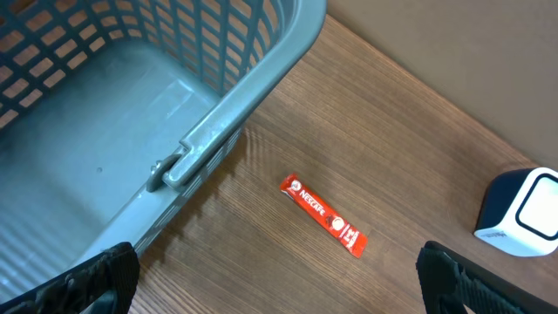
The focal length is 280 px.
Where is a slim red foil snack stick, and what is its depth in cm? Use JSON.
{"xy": [353, 240], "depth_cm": 42.0}
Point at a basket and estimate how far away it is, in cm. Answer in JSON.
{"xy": [138, 78], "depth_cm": 41.6}
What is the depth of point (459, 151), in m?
0.494
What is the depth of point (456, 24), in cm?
40.6
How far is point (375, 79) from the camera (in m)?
0.507
